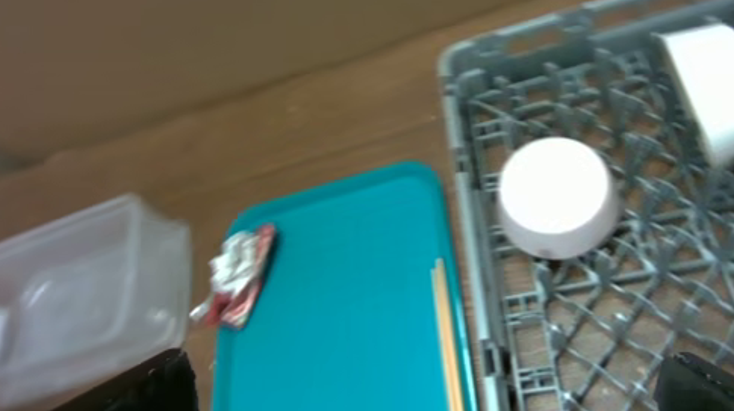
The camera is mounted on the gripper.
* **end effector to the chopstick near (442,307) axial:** 35.8 cm
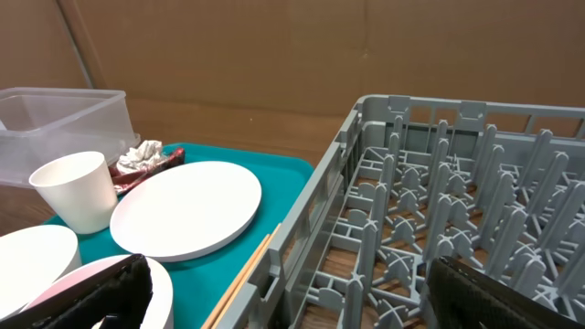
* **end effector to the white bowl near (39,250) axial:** 17.1 cm
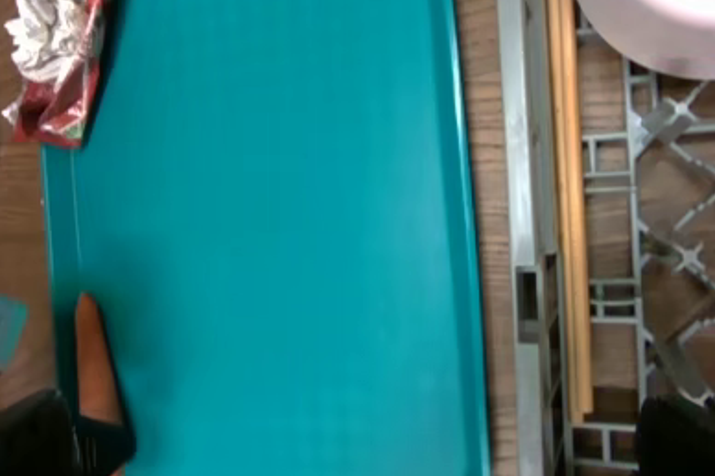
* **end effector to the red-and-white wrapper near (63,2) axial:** 34.0 cm
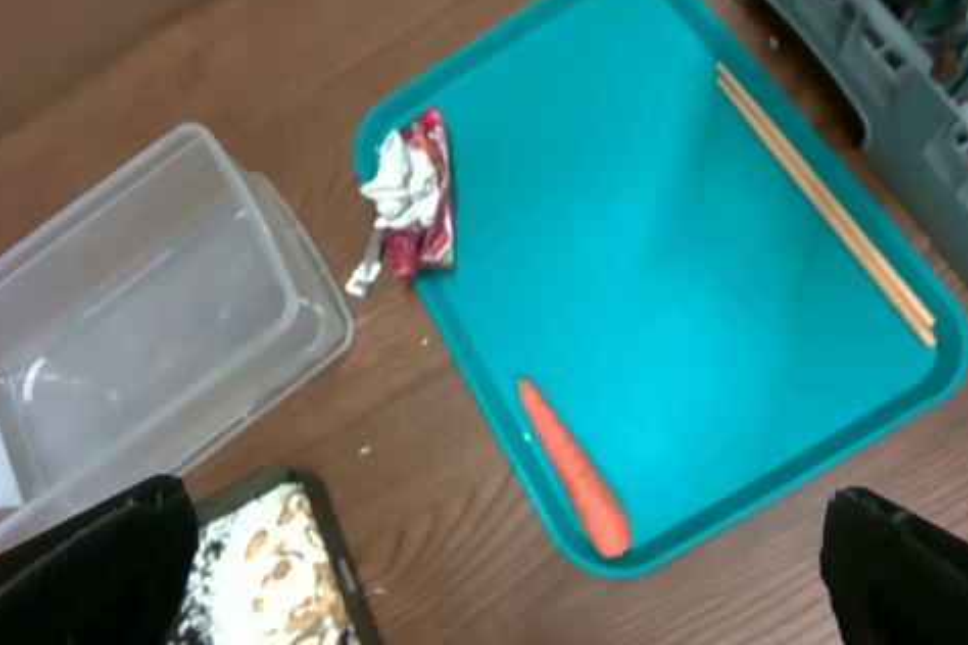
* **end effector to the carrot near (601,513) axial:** 24.3 cm
